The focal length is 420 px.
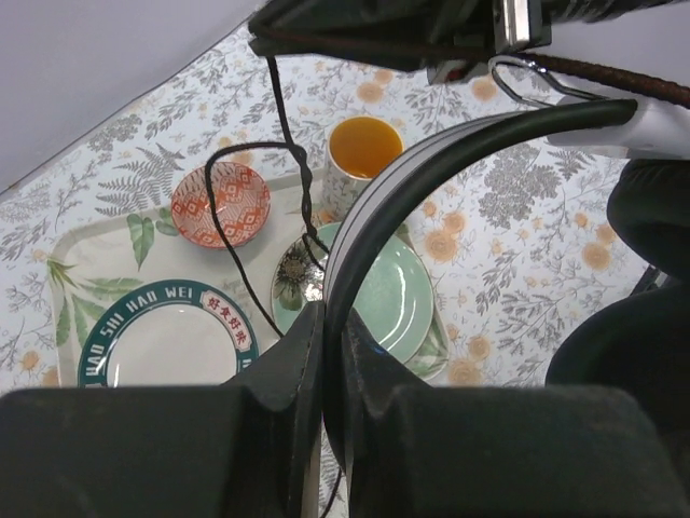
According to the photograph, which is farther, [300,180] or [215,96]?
[215,96]

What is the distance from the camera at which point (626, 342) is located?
17.9 cm

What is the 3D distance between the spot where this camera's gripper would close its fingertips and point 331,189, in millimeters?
372

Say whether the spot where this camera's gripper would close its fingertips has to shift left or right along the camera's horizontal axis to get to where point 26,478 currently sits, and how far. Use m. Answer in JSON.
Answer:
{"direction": "left", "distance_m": 0.021}

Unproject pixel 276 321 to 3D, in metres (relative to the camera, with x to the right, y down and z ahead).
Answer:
(-0.070, 0.068, 0.495)

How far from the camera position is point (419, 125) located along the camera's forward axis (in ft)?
2.081

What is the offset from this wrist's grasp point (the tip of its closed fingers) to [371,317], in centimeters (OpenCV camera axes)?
(4.4, 4.9, 36.7)

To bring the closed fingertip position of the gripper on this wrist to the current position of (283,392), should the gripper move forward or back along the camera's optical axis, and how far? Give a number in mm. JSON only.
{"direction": "back", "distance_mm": 74}

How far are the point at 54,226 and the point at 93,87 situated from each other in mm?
198

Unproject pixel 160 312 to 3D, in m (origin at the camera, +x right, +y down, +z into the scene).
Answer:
(-0.211, 0.059, 0.504)

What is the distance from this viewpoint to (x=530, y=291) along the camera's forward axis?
0.561m

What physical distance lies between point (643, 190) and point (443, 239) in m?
0.431

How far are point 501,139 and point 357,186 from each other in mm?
358

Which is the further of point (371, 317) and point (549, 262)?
point (549, 262)

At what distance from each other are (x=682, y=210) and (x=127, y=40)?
25.65 inches

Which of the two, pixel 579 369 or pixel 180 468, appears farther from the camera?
pixel 579 369

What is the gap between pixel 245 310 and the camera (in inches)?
20.42

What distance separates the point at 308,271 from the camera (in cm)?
53.0

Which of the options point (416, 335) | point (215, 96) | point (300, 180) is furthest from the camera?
point (215, 96)

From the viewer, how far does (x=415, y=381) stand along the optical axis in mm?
83

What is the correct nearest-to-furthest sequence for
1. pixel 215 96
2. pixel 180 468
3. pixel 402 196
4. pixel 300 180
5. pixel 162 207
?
pixel 180 468 < pixel 402 196 < pixel 162 207 < pixel 300 180 < pixel 215 96

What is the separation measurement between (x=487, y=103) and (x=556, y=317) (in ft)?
1.123

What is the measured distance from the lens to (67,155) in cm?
58.3

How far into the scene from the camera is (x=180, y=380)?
48.3 cm

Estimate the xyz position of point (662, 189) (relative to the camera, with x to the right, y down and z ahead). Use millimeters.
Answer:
(110, -25, 141)

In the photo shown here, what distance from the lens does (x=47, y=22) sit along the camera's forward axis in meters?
0.482

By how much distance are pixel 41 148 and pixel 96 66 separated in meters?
0.138
